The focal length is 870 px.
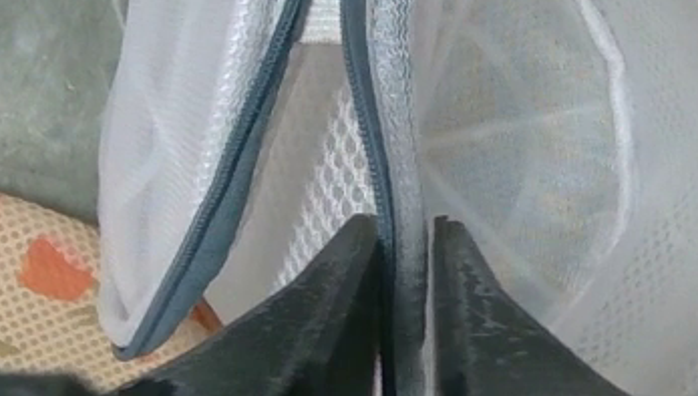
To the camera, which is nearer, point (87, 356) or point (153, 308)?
point (153, 308)

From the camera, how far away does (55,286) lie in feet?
0.870

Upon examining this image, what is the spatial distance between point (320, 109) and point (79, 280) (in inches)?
5.36

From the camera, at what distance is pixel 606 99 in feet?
0.898

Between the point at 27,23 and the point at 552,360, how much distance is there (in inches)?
10.15

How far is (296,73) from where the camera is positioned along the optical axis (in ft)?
0.532

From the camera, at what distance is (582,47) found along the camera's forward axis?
27.5 centimetres

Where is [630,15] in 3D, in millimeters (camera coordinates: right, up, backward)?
(86, 55, -253)

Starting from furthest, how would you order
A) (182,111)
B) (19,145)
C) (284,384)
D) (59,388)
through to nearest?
(19,145), (182,111), (284,384), (59,388)

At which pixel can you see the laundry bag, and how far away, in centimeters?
[600,85], 27.4 centimeters

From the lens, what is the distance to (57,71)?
29.7 cm

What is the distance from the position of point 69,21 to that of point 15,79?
0.026 metres

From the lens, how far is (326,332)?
96mm

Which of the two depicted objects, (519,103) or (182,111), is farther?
(519,103)

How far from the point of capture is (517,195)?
282mm

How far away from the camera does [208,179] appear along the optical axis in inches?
6.70

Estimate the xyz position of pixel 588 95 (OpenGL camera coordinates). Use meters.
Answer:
(0.078, 0.033, -0.275)
